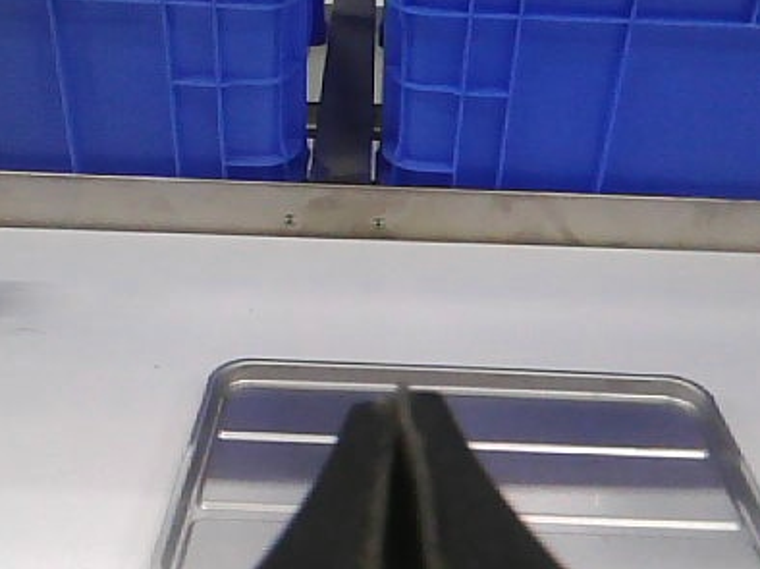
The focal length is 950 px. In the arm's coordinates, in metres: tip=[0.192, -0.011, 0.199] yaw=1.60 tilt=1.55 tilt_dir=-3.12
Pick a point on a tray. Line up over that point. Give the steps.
Tray: at (624, 471)
Where the gripper would land: below the picture
Gap right in the picture ≈ 0.108 m
Gap up in the picture ≈ 0.242 m
Picture right, in the arm's axes = (cos(yaw), sin(yaw)) = (cos(1.60), sin(1.60)) = (-0.029, 1.000)
Picture up, in the arm's axes = (-sin(yaw), cos(yaw)) = (-1.000, -0.029)
Move = gap right × picture right + gap up × picture up = 0.108 × (-0.029, 1.000) + 0.242 × (-1.000, -0.029) = (-0.245, 0.101) m
New position = tip + move = (0.192, -0.011) + (-0.245, 0.101) = (-0.053, 0.090) m
Length of the move = √((-0.245)² + 0.101²) = 0.265 m
Lined up already (within 0.02 m)? 0.265 ≥ 0.02, so no
